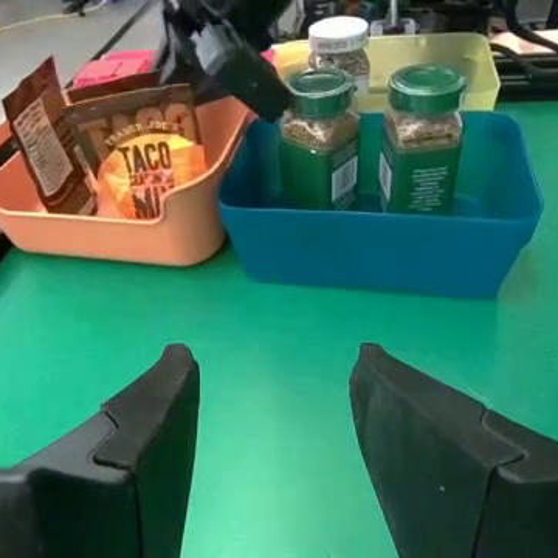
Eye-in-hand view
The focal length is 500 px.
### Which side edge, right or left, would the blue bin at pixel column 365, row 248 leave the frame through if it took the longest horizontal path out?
left

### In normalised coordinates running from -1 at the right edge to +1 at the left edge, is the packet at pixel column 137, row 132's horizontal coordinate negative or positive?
positive

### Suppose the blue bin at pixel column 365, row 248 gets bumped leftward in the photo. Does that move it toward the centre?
yes

